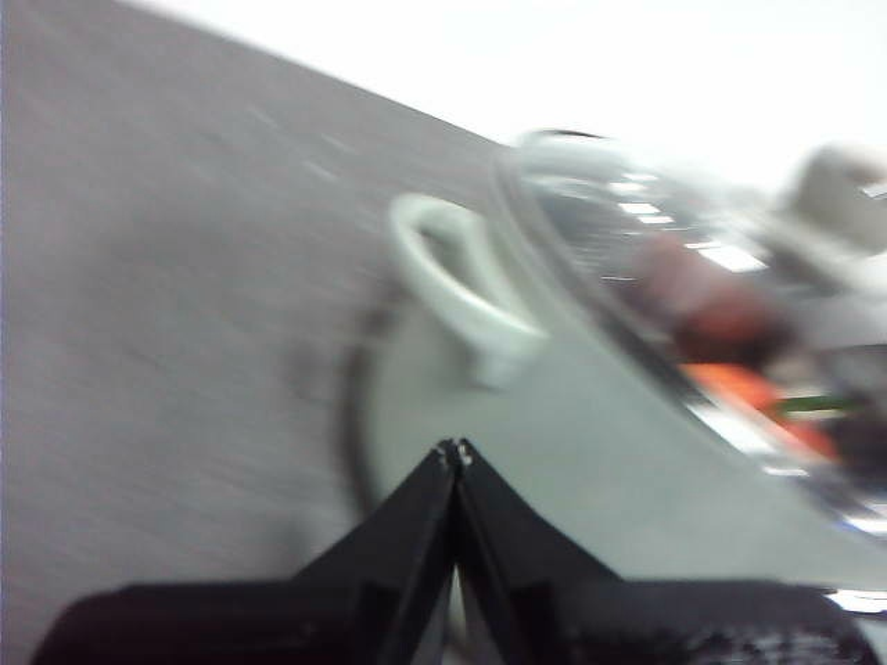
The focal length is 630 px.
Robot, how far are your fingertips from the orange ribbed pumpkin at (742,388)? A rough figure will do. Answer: 0.17 m.
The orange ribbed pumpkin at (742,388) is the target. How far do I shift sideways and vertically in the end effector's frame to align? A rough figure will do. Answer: Right 0.12 m and down 0.04 m.
